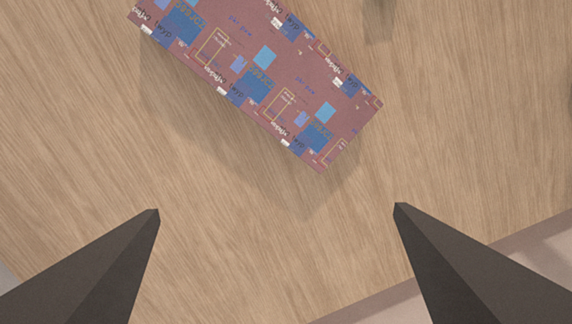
Q1. What's the camera's distance to the box located at (266,69)?
A1. The box located at (266,69) sits about 31.9 cm away.

Q2. What's the camera's distance to the surface at (53,9)?
A2. The surface at (53,9) sits about 31.7 cm away.

Q3. What's the camera's distance to the surface at (307,308)?
A3. The surface at (307,308) sits about 48.7 cm away.

Q4. What's the camera's distance to the surface at (511,91)?
A4. The surface at (511,91) sits about 42.6 cm away.

Q5. What's the camera's distance to the surface at (293,163)?
A5. The surface at (293,163) sits about 40.9 cm away.

Q6. What's the camera's distance to the surface at (373,278)?
A6. The surface at (373,278) sits about 48.9 cm away.

Q7. Can you tell how far the surface at (251,254) is from the camera?
A7. 44.1 cm from the camera.

